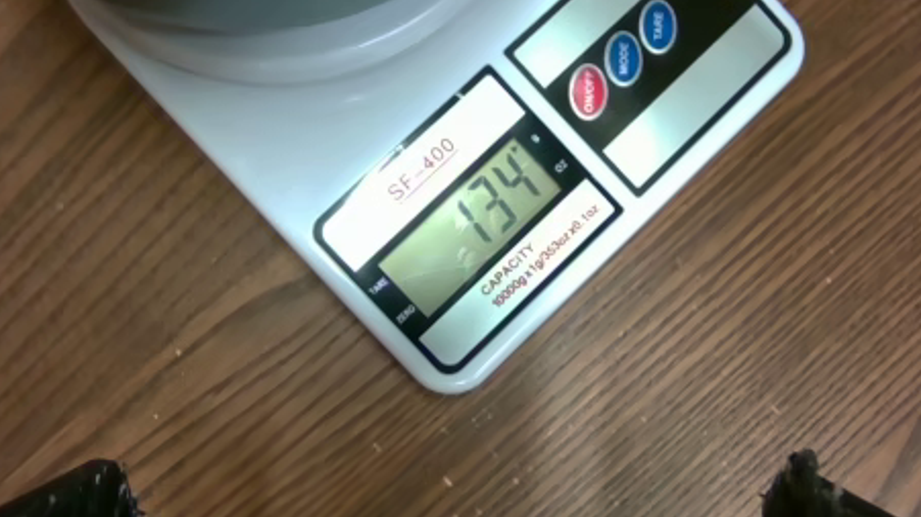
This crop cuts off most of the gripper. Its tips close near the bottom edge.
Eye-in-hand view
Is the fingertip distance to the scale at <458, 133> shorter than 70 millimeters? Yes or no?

no

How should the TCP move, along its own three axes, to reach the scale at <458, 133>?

1 millimeter to the right; 25 millimeters up; 108 millimeters forward

